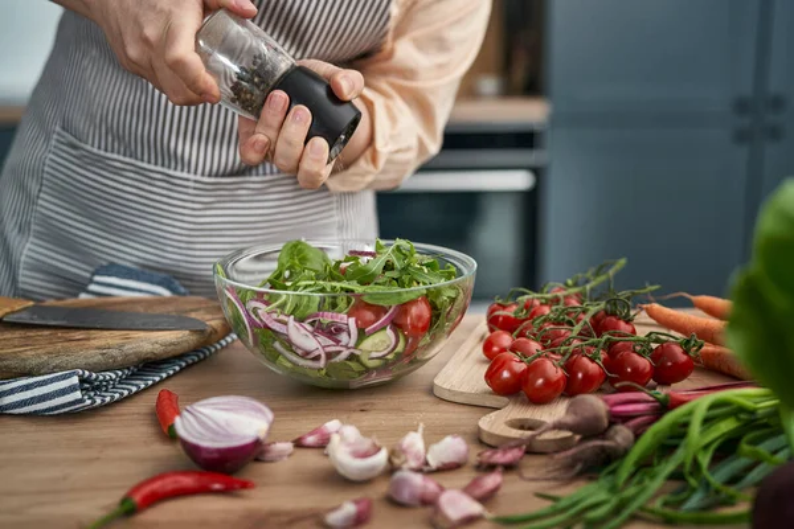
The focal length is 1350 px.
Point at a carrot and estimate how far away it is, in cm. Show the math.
Location: (687, 323)
Endpoints: (639, 306), (721, 335)
Size in the image = √((721 − 639)² + (335 − 306)²) = 87 px
Actual size ≈ 8.2 cm
Depth = focal length × actual size ÷ size in the image = 1350 × 8.2 ÷ 87 = 127.2 cm
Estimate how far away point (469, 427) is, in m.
1.09
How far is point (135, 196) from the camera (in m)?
1.49
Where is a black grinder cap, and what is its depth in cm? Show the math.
Location: (320, 107)
Endpoints: (290, 70), (348, 140)
Size in the image = √((348 − 290)² + (140 − 70)²) = 91 px
Actual size ≈ 7.8 cm
Depth = focal length × actual size ÷ size in the image = 1350 × 7.8 ÷ 91 = 115.7 cm
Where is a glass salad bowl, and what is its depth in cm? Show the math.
Location: (344, 306)
Endpoints: (222, 308), (469, 303)
Size in the image = √((469 − 222)² + (308 − 303)²) = 247 px
Actual size ≈ 20.6 cm
Depth = focal length × actual size ÷ size in the image = 1350 × 20.6 ÷ 247 = 112.6 cm
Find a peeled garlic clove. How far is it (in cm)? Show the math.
Location: (357, 456)
Endpoints: (328, 447), (385, 466)
Size in the image = √((385 − 328)² + (466 − 447)²) = 60 px
Actual size ≈ 4.4 cm
Depth = focal length × actual size ÷ size in the image = 1350 × 4.4 ÷ 60 = 99.0 cm
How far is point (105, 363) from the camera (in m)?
1.17
